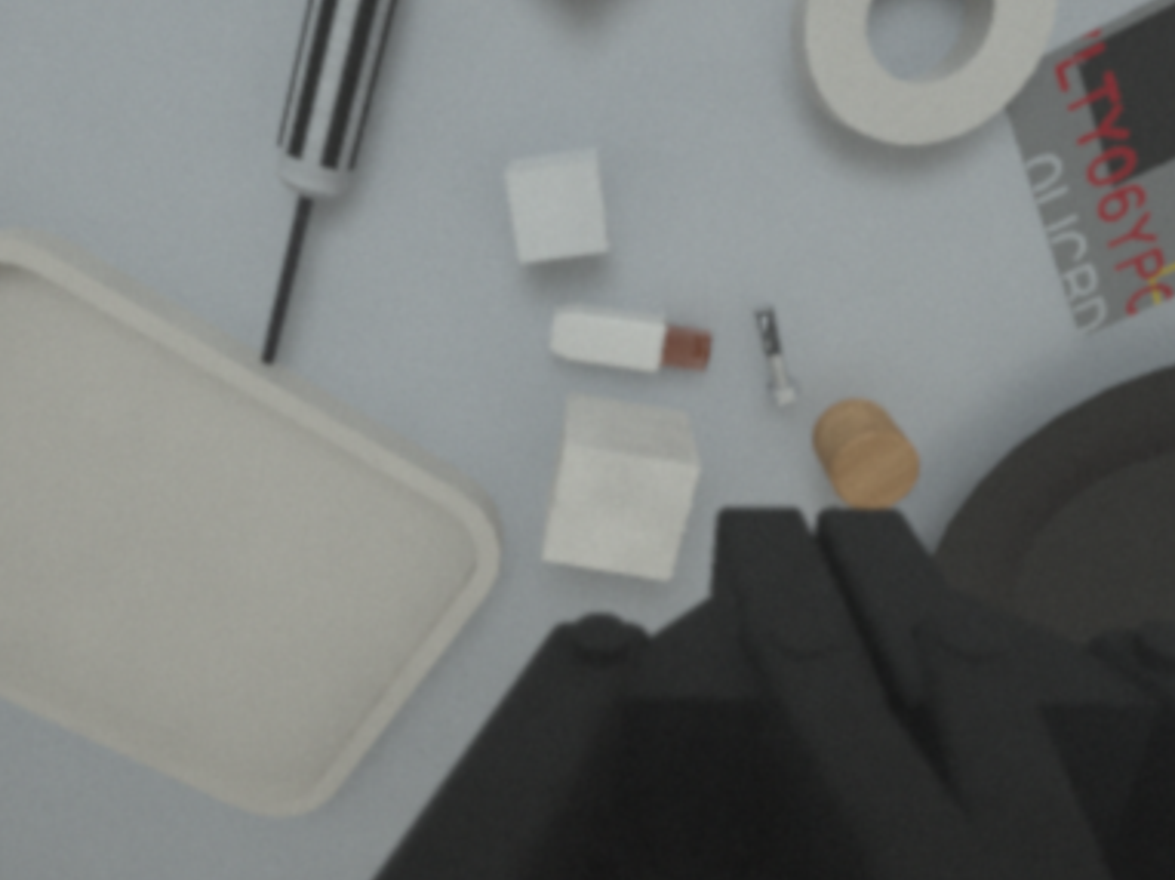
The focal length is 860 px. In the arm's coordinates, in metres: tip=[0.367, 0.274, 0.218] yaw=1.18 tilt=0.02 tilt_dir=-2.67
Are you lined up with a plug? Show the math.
Plug: pixel (629, 340)
Where the gripper would land: (663, 231)
Error right in the image ≈ -0.010 m
Error up in the image ≈ -0.031 m
Image right, in the arm's axes = (cos(yaw), sin(yaw)) = (cos(1.18), sin(1.18)) = (0.381, 0.925)
Image up, in the arm's axes = (-sin(yaw), cos(yaw)) = (-0.925, 0.381)
Move = error right × image right + error up × image up = -0.010 × (0.381, 0.925) + (-0.031) × (-0.925, 0.381) = (0.025, -0.021) m
Target = tip + move = (0.367, 0.274) + (0.025, -0.021) = (0.392, 0.253) m
Distance to move = √(0.025² + (-0.021)²) = 0.033 m
Lined up (within 0.02 m)? 0.033 ≥ 0.02, so no
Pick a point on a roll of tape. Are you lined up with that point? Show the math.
Roll of tape: pixel (991, 23)
Where the gripper would land: (663, 231)
Error right in the image ≈ 0.079 m
Error up in the image ≈ 0.057 m
Image right, in the arm's axes = (cos(yaw), sin(yaw)) = (cos(1.18), sin(1.18)) = (0.381, 0.925)
Image up, in the arm's axes = (-sin(yaw), cos(yaw)) = (-0.925, 0.381)
Move = error right × image right + error up × image up = 0.079 × (0.381, 0.925) + 0.057 × (-0.925, 0.381) = (-0.023, 0.095) m
Target = tip + move = (0.367, 0.274) + (-0.023, 0.095) = (0.344, 0.369) m
Distance to move = √((-0.023)² + 0.095²) = 0.098 m
Lined up (within 0.02 m)? 0.098 ≥ 0.02, so no
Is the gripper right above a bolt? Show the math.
Bolt: pixel (776, 364)
Where the gripper would land: (663, 231)
Error right in the image ≈ 0.037 m
Error up in the image ≈ -0.040 m
Image right, in the arm's axes = (cos(yaw), sin(yaw)) = (cos(1.18), sin(1.18)) = (0.381, 0.925)
Image up, in the arm's axes = (-sin(yaw), cos(yaw)) = (-0.925, 0.381)
Move = error right × image right + error up × image up = 0.037 × (0.381, 0.925) + (-0.040) × (-0.925, 0.381) = (0.051, 0.019) m
Target = tip + move = (0.367, 0.274) + (0.051, 0.019) = (0.418, 0.293) m
Distance to move = √(0.051² + 0.019²) = 0.054 m
Lined up (within 0.02 m)? 0.054 ≥ 0.02, so no
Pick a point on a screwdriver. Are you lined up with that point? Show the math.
Screwdriver: pixel (333, 84)
Where the gripper would land: (663, 231)
Error right in the image ≈ -0.091 m
Error up in the image ≈ 0.042 m
Image right, in the arm's axes = (cos(yaw), sin(yaw)) = (cos(1.18), sin(1.18)) = (0.381, 0.925)
Image up, in the arm's axes = (-sin(yaw), cos(yaw)) = (-0.925, 0.381)
Move = error right × image right + error up × image up = -0.091 × (0.381, 0.925) + 0.042 × (-0.925, 0.381) = (-0.074, -0.068) m
Target = tip + move = (0.367, 0.274) + (-0.074, -0.068) = (0.293, 0.206) m
Distance to move = √((-0.074)² + (-0.068)²) = 0.100 m
Lined up (within 0.02 m)? 0.100 ≥ 0.02, so no
